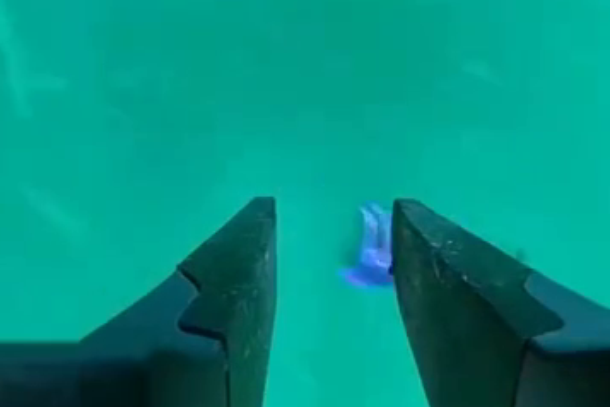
The end effector points straight at the tiny purple trinket after shifting 1 cm right and 4 cm down.
Measured along the approach axis, the fingertips are short of the tiny purple trinket by 4 cm.
